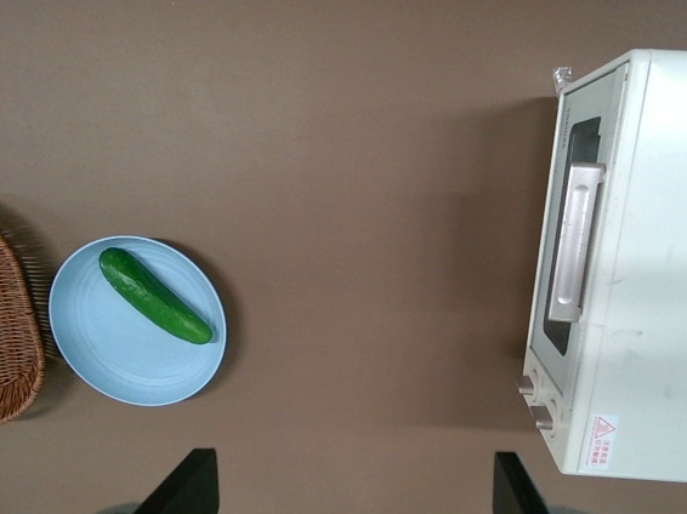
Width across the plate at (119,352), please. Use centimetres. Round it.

22cm

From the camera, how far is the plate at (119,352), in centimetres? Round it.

62cm

